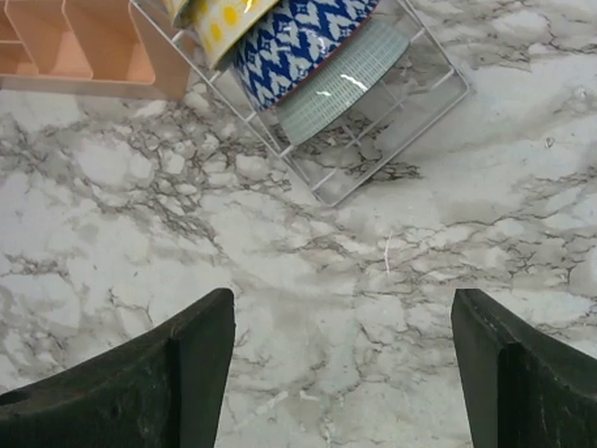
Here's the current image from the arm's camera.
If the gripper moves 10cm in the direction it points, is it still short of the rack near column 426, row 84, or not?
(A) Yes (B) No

(A) Yes

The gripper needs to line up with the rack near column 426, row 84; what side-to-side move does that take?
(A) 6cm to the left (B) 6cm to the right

(B) 6cm to the right

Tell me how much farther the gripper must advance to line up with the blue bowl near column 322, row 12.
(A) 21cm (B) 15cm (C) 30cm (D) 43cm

(A) 21cm

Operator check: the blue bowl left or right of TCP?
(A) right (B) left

(B) left

